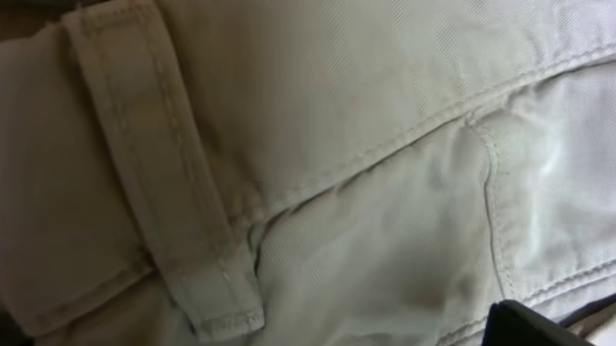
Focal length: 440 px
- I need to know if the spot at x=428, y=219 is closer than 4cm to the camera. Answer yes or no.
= no
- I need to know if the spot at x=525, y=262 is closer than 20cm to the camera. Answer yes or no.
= yes
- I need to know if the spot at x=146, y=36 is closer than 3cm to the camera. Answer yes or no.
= no
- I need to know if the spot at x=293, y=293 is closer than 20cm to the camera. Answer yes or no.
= yes
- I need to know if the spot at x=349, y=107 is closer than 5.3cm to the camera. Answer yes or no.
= no
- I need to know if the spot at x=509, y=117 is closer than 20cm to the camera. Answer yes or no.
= yes
